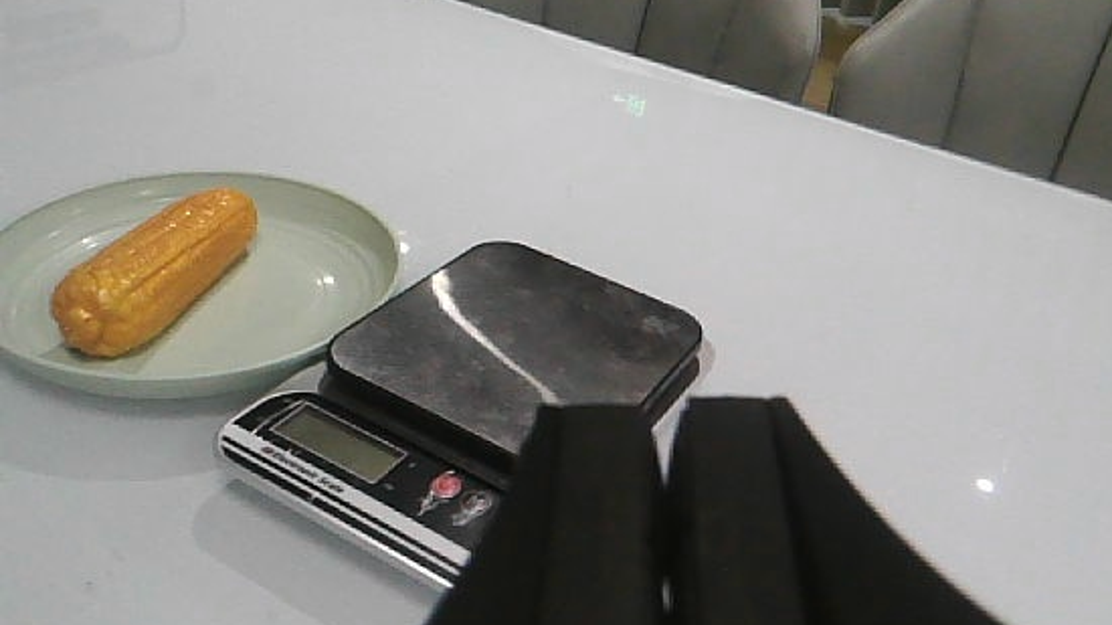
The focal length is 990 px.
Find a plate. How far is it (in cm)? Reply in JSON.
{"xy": [320, 261], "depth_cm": 55.0}
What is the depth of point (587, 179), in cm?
71.7
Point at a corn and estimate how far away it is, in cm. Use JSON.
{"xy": [118, 300], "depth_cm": 44.0}
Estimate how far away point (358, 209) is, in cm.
56.8
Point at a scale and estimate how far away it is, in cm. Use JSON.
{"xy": [393, 441], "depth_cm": 41.0}
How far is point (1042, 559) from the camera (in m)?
0.441
